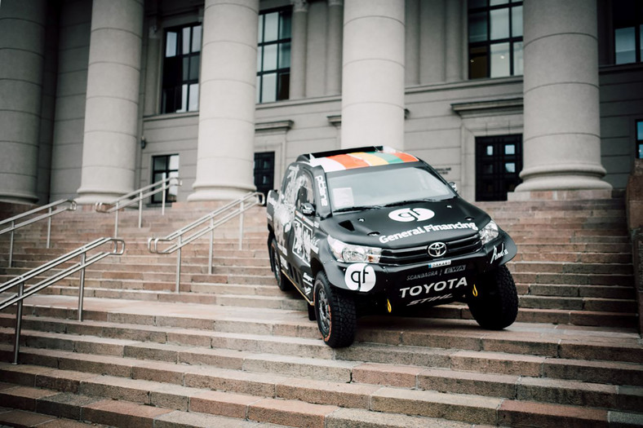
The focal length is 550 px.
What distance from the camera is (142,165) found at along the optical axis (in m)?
24.9

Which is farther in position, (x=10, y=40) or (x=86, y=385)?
(x=10, y=40)

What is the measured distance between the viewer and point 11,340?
7.68 m

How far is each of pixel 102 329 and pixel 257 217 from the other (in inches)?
276

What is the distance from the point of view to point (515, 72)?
1927cm

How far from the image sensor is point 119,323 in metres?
7.88

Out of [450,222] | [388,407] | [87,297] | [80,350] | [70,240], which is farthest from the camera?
[70,240]

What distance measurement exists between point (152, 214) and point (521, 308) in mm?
12017

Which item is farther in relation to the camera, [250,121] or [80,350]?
[250,121]

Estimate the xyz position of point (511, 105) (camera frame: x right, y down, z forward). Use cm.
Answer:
(643, -368, 1861)

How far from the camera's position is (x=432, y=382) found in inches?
203

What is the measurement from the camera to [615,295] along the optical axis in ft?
23.3

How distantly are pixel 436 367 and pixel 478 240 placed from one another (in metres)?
1.38

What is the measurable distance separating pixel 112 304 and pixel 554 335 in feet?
22.3

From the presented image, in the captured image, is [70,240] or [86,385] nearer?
[86,385]

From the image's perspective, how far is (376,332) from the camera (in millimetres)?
6211

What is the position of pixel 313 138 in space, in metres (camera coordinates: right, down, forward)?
(-0.30, -2.99, 21.59)

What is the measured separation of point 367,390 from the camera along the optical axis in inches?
203

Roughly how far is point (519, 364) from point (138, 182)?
22.4m

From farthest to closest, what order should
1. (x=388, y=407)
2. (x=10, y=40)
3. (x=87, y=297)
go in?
(x=10, y=40) > (x=87, y=297) > (x=388, y=407)

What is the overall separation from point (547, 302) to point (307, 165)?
363 centimetres

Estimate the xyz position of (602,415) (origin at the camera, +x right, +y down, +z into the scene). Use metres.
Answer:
(2.24, 1.60, 4.37)

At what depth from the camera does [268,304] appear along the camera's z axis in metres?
8.57
